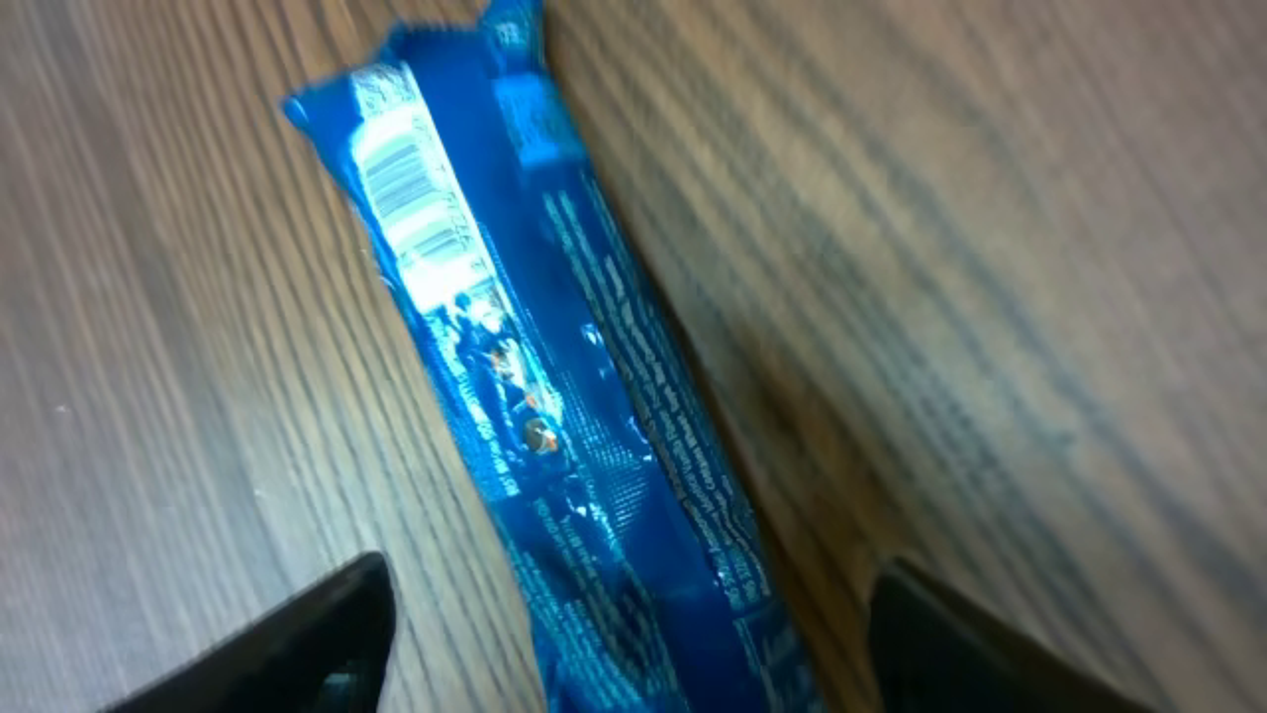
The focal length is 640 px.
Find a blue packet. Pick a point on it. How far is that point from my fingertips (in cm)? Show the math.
Where the fingertips would meet: at (626, 589), depth ~ 9.5 cm
Blue packet: at (438, 127), depth ~ 11.7 cm
Ahead = object depth - fingertip depth = 11.7 - 9.5 = 2.2 cm
Right of the fingertips ~ -3.4 cm
Down from the fingertips ~ -7.6 cm
Total distance = sqrt(ahead**2 + right**2 + down**2) = sqrt(2.2**2 + (-3.4)**2 + (-7.6)**2) = 8.6 cm
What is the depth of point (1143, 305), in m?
0.13
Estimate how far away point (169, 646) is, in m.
0.17
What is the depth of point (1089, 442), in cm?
12.7
